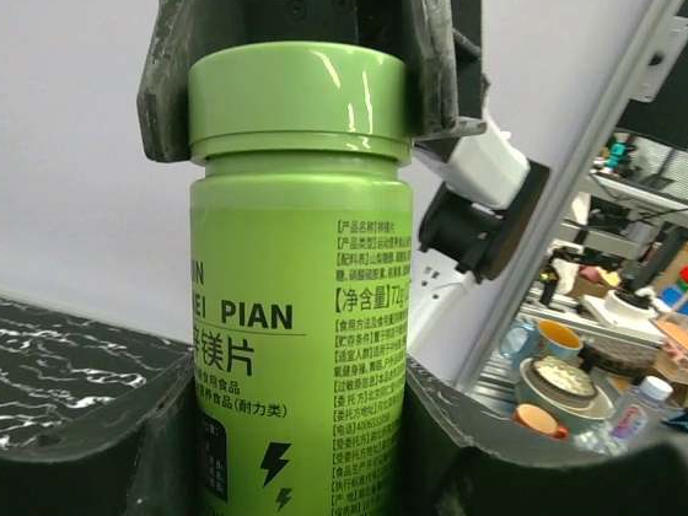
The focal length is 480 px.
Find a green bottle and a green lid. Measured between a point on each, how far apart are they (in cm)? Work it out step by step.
Green bottle: at (301, 204), depth: about 8.6 cm
Green lid: at (316, 96), depth: about 8.4 cm
Gap across the image: about 1.9 cm
Depth gap = 8.6 - 8.4 = 0.2 cm
Total distance = sqrt(gap across the image^2 + depth gap^2) = sqrt(1.9^2 + 0.2^2) = 1.9 cm
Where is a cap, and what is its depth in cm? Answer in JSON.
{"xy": [654, 387], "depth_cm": 66.6}
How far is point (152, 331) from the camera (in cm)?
80.9
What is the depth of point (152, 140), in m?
0.100
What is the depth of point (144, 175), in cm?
74.1
